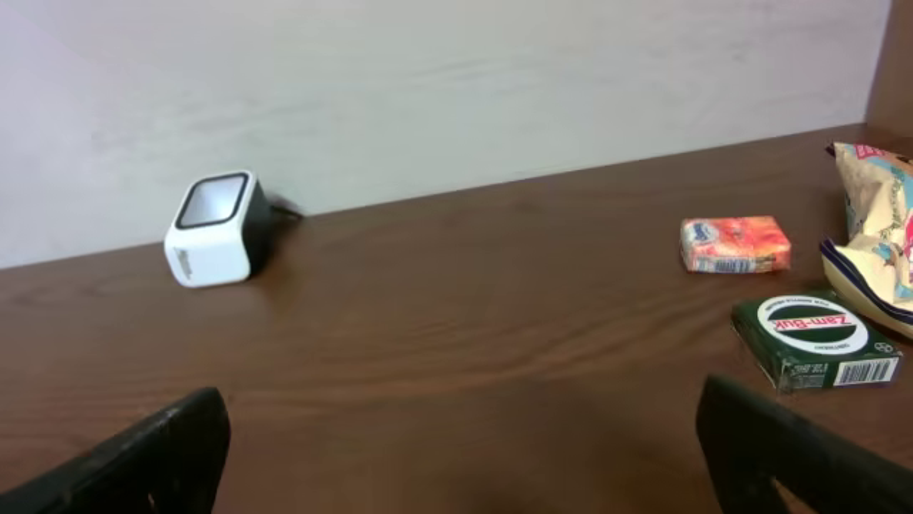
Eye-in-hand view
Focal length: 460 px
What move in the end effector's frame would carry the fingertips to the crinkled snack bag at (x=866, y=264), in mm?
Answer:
264 millimeters right; 56 millimeters down; 194 millimeters forward.
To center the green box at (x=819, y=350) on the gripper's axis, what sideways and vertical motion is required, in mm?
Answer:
223 millimeters right; 98 millimeters down.
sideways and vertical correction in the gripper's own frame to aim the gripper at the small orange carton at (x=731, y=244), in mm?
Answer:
232 millimeters right; 81 millimeters down.
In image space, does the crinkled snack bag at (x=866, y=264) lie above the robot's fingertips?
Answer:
Yes.
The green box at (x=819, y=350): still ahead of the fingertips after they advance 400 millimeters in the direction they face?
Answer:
No.
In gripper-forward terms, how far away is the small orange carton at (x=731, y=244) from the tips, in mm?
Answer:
285 millimeters.
